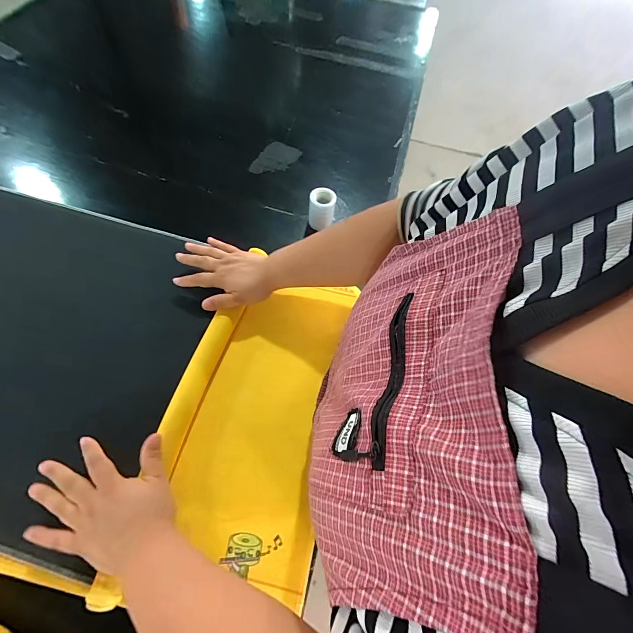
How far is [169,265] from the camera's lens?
576mm

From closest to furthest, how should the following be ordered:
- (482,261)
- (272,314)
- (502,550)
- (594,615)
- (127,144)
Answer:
(594,615)
(502,550)
(482,261)
(272,314)
(127,144)

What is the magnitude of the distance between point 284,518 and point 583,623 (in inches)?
14.69

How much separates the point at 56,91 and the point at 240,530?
1.144m

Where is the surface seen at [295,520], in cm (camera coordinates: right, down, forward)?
(-2.8, 26.8, 41.9)

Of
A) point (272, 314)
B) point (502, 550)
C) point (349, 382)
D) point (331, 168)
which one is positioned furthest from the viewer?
point (331, 168)

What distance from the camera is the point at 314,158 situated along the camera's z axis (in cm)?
79.4

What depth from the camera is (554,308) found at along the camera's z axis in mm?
170

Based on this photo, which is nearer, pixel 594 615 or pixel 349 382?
pixel 594 615

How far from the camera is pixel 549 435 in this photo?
0.141 m

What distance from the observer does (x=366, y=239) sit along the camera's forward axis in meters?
0.453

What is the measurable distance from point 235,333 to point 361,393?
32.4cm

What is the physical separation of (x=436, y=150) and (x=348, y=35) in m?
1.553

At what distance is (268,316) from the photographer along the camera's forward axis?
1.795 ft

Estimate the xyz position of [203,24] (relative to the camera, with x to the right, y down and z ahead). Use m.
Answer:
(-0.508, -1.316, 1.436)

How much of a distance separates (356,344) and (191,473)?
30.9cm

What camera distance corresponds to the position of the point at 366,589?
18.3 centimetres

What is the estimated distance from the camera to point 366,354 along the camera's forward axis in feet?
0.890

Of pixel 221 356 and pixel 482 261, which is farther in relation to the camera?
pixel 221 356

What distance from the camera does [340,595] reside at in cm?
20.0

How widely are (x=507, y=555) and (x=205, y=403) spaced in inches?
16.40

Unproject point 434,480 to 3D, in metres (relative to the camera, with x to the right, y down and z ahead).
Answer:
(0.064, 0.089, 0.172)

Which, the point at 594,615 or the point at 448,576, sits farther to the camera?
the point at 448,576
